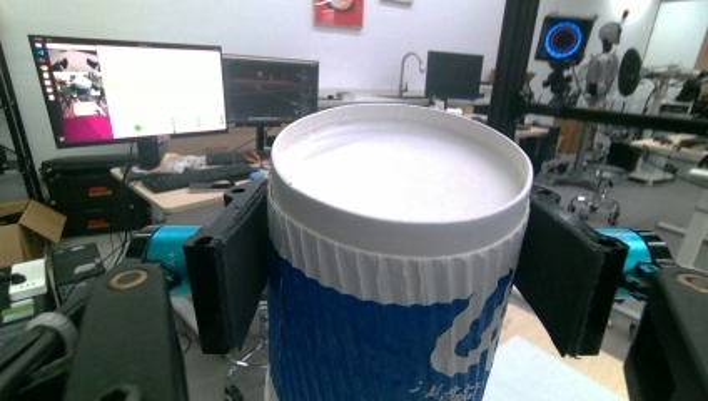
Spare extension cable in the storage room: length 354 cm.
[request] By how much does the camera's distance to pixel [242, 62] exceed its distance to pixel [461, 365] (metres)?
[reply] 1.56 m
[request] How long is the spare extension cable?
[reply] The spare extension cable is 354 cm long.
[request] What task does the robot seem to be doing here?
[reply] It looks like it's picking up or moving paper cups.
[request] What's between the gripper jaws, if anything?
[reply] It's holding an upside-down blue and white ribbed paper cup, or a stack of them.
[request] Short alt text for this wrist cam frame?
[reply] Robot gripper in a lab workspace
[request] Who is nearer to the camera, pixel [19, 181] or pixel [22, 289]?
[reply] pixel [22, 289]
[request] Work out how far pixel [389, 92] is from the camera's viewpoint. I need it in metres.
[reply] 3.57 m
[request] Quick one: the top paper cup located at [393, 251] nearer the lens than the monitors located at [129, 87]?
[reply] yep
